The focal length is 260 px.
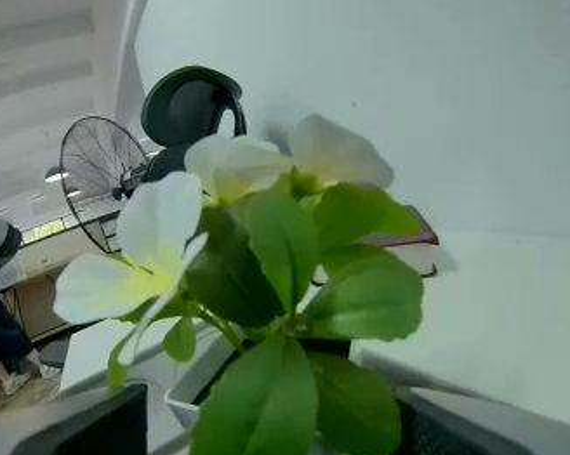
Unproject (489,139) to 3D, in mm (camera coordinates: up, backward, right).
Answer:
(135, -334, 303)

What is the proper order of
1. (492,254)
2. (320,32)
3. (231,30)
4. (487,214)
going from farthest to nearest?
(231,30)
(320,32)
(487,214)
(492,254)

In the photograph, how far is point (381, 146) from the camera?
1.596ft

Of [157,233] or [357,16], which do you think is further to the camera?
[357,16]

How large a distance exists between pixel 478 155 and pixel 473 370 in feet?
1.12

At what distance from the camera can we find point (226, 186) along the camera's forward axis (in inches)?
3.92

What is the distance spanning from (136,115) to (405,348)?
339.7 centimetres

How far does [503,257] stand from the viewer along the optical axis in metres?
0.28

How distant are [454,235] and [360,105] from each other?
29.8 cm

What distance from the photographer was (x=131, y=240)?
0.09 meters

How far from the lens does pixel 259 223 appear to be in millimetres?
83

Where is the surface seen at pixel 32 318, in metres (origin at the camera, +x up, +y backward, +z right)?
(-0.886, -1.898, -2.584)

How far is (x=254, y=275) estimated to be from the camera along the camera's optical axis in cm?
8.6

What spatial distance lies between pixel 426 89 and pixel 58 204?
6523 millimetres

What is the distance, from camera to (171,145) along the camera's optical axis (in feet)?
1.66

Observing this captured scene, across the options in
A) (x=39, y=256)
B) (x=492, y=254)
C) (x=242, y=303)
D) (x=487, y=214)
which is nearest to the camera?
(x=242, y=303)

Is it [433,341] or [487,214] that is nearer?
[433,341]

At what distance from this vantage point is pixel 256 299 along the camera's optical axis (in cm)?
8.5

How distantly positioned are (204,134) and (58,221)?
5.88m

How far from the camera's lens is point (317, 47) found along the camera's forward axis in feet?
1.71

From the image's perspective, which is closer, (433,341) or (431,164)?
(433,341)

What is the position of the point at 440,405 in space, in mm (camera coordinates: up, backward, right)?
(-57, -69, 53)

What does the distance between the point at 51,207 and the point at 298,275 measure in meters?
6.63
